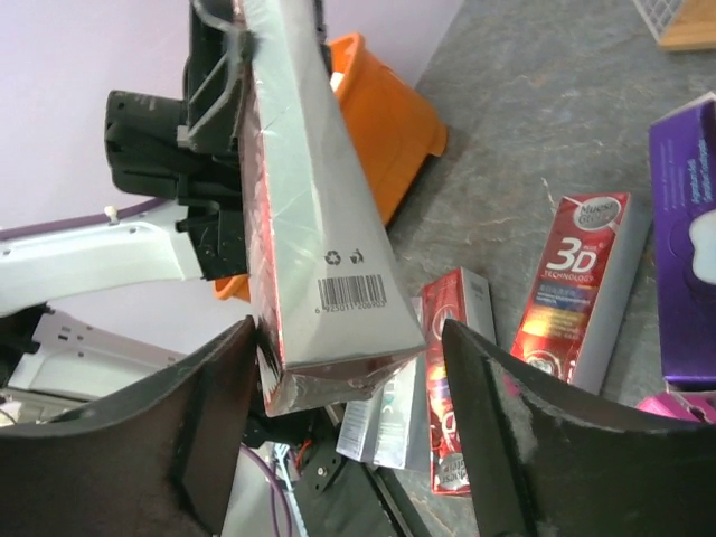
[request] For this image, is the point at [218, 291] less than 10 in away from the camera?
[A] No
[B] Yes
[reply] A
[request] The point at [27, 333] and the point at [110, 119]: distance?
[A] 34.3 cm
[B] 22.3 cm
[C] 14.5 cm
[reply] B
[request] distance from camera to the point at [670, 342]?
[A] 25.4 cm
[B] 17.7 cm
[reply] A
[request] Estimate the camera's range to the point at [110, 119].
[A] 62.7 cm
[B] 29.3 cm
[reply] B
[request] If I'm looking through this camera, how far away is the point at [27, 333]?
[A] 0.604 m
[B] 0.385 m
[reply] B
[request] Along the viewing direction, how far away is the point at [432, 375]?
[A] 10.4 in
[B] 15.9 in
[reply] B
